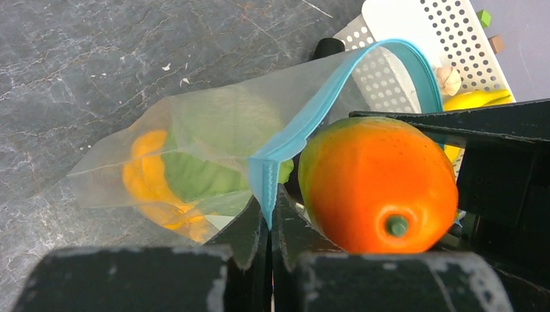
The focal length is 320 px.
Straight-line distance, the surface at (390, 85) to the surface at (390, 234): 0.36 m.
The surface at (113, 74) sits 0.34 m from the camera.
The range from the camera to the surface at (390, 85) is 0.42 m.
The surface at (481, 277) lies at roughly 0.03 m from the camera.
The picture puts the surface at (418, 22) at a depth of 0.54 m.
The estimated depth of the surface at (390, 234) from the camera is 0.11 m.
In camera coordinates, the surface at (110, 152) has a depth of 0.32 m.
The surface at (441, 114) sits 0.16 m from the camera.
